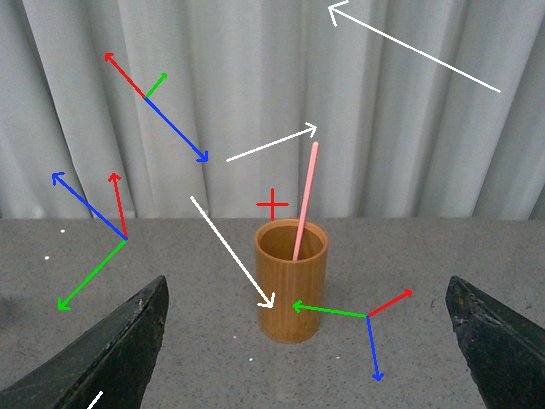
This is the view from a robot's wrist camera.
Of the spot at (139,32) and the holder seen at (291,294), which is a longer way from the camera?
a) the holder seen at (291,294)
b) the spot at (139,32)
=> b
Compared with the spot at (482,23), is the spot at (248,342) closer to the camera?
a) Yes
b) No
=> a
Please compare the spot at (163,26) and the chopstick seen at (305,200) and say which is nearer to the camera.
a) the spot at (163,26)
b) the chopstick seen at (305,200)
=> b
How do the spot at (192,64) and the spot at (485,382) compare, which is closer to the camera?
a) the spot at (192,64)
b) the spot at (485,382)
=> b
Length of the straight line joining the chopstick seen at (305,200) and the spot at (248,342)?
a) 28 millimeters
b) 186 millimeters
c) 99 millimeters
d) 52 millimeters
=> b
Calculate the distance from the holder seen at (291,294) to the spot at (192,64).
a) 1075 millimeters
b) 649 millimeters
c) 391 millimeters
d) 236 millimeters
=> c
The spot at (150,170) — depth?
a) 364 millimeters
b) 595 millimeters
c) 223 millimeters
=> b
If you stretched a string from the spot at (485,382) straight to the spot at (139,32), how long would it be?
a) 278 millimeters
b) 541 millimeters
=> b
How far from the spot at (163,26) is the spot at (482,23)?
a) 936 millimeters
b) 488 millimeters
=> b
